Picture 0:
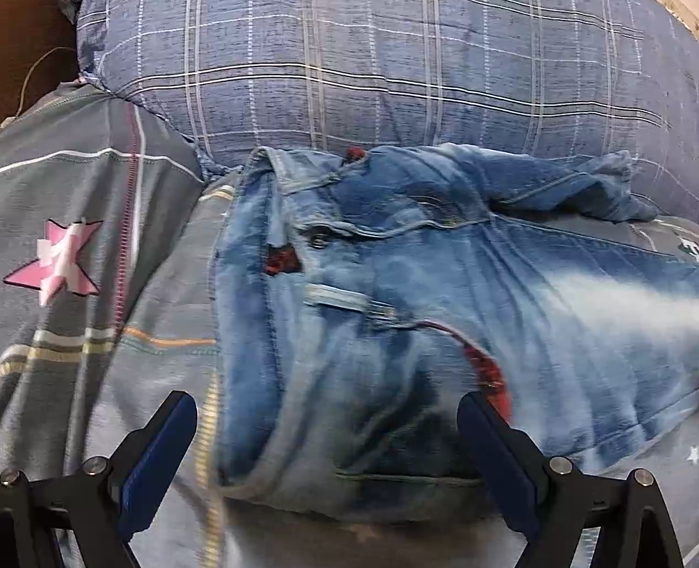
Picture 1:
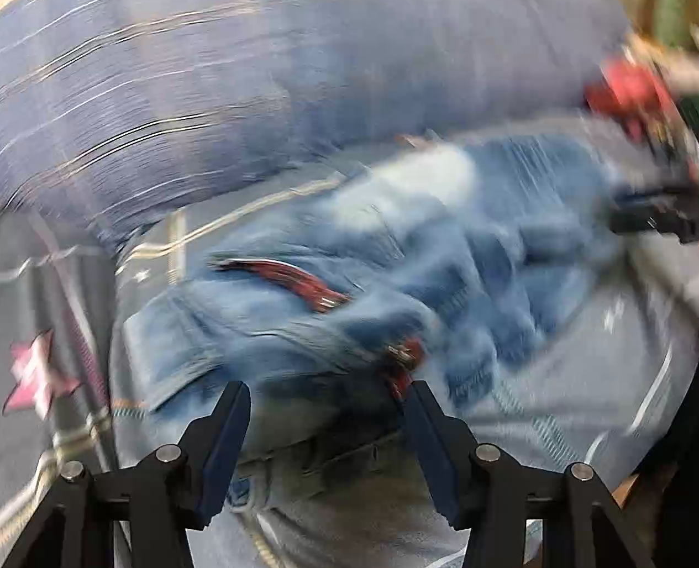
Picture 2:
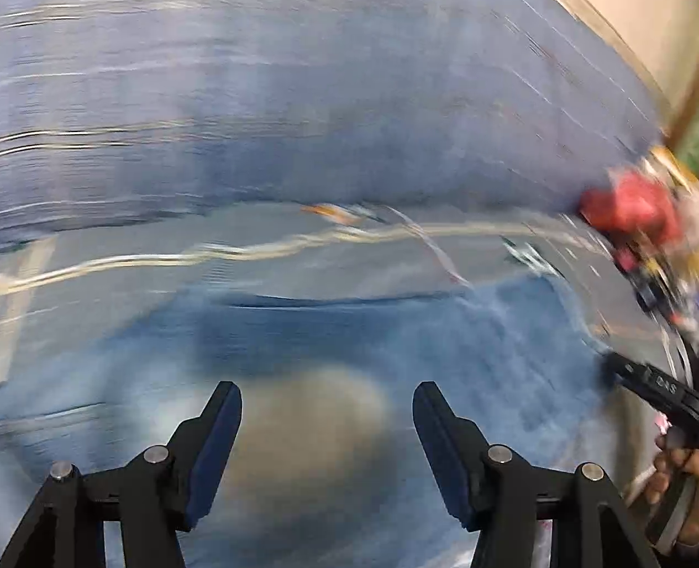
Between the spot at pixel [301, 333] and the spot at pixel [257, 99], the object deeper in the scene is the spot at pixel [257, 99].
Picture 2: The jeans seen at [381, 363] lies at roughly 25.7 cm from the camera.
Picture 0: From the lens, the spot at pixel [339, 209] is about 26.9 cm away.
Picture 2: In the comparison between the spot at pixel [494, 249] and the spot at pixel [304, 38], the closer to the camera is the spot at pixel [304, 38].
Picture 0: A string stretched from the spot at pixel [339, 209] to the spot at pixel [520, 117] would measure 28.6 cm.
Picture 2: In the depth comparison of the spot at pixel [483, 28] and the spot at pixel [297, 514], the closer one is the spot at pixel [297, 514].
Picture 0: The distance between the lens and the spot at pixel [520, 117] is 35.5 cm.
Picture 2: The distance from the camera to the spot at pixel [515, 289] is 36.7 cm.
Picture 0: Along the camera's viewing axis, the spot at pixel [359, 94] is 34.4 cm out.
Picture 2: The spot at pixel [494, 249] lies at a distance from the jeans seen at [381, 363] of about 27.0 cm.
